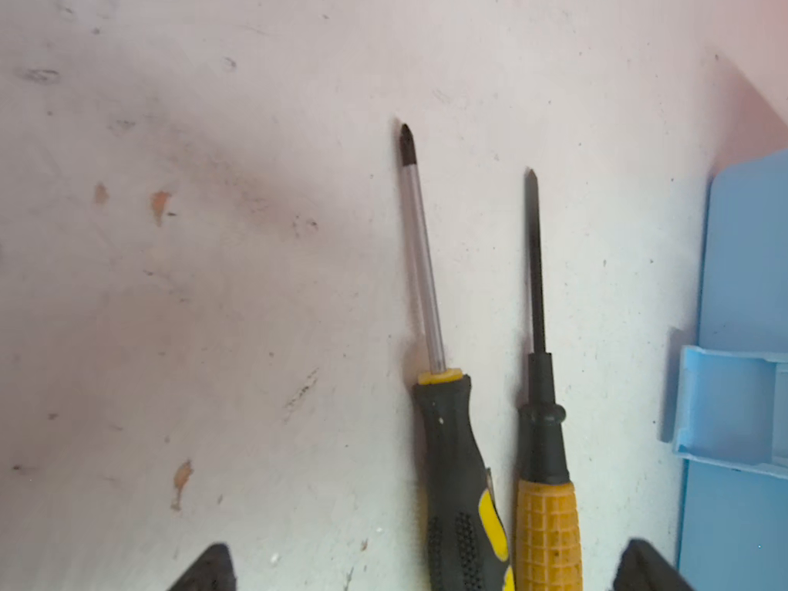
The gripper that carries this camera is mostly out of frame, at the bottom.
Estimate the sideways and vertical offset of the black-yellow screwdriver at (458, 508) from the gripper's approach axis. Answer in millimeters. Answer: 12 mm right, 36 mm down
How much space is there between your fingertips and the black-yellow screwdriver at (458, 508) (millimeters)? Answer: 59 mm
